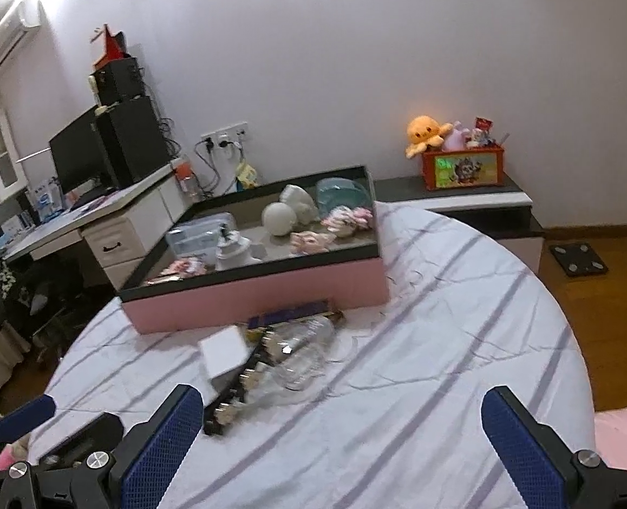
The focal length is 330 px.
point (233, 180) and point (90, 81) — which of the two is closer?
point (90, 81)

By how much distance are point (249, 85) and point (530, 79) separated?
1.232 meters

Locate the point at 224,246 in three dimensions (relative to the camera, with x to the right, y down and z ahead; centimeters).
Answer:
(-9.0, -0.9, 33.3)

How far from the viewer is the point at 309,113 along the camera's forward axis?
4.514ft

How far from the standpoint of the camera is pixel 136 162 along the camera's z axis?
1288mm

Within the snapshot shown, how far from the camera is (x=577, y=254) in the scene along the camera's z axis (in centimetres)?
126.3

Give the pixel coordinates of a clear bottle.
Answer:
(304, 351)

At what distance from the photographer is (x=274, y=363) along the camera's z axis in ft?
0.789

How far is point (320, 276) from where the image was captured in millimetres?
278

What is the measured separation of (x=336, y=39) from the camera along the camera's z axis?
118.4 centimetres

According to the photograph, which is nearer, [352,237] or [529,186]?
[352,237]

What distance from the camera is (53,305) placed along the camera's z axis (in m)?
1.472

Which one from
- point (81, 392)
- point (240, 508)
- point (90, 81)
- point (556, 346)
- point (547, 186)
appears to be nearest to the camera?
point (240, 508)

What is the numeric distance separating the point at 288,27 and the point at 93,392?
143.5 cm

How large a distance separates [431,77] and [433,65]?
0.181ft

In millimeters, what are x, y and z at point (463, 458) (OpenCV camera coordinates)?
(82, 112, 146)

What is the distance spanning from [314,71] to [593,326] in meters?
1.515

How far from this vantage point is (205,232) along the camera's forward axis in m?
0.396
